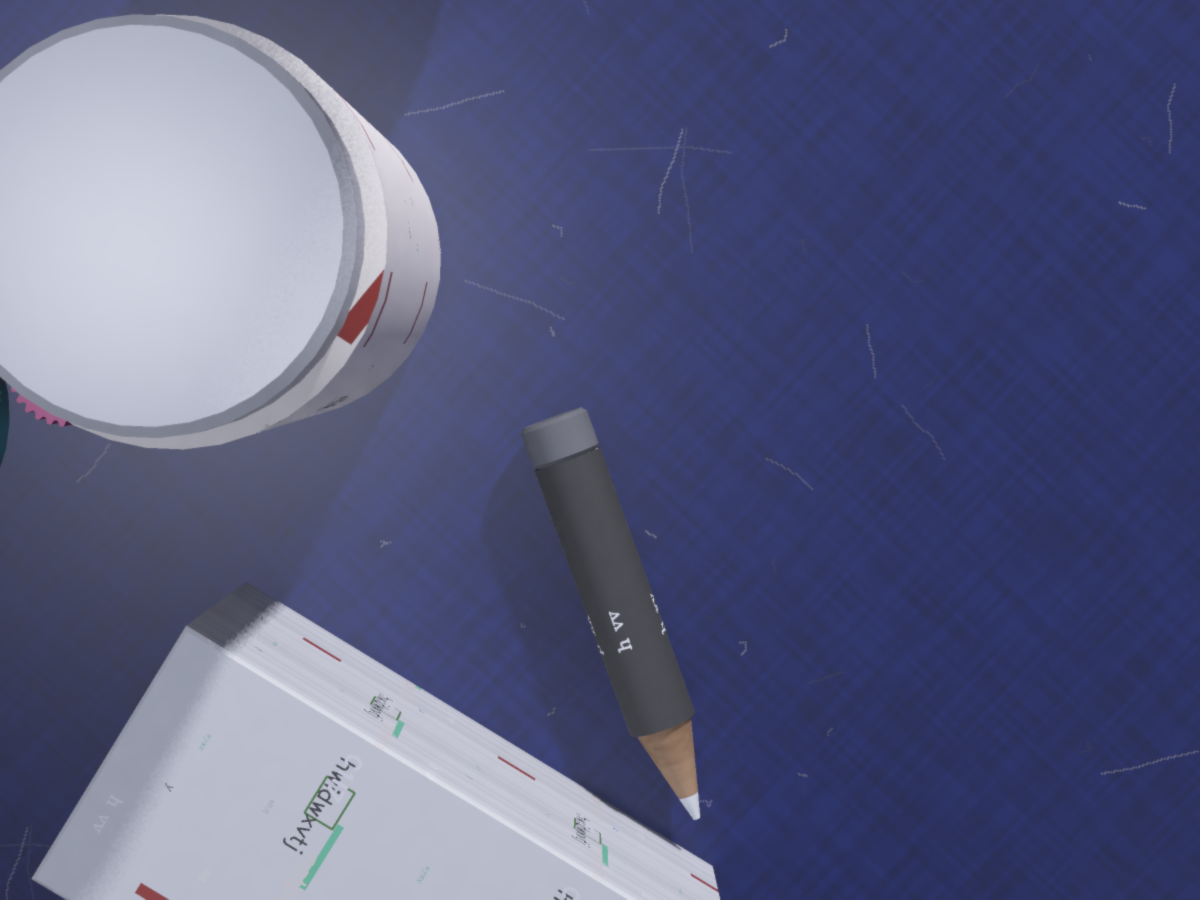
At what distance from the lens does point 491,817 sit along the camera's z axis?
0.38 metres

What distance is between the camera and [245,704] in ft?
1.25

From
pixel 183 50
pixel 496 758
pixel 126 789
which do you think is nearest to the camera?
pixel 183 50

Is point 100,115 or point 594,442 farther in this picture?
point 594,442

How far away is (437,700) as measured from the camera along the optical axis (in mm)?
447

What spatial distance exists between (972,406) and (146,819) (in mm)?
213

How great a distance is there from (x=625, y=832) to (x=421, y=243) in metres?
0.15

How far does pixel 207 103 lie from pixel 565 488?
0.511 ft

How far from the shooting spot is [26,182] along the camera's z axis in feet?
0.99

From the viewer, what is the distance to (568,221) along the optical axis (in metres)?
0.44

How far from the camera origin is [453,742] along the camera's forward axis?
418 millimetres

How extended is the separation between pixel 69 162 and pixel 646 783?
0.22 metres

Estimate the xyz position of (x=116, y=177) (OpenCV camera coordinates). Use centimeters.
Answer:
(-7.9, -4.4, 30.1)

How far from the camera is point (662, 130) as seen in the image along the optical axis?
0.44m

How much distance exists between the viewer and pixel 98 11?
0.44m

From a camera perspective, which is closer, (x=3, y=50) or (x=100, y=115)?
(x=100, y=115)

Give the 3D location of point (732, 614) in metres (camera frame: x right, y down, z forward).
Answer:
(0.032, 0.040, 0.449)

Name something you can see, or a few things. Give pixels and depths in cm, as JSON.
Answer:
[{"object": "jar", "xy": [199, 235], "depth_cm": 30.2}]
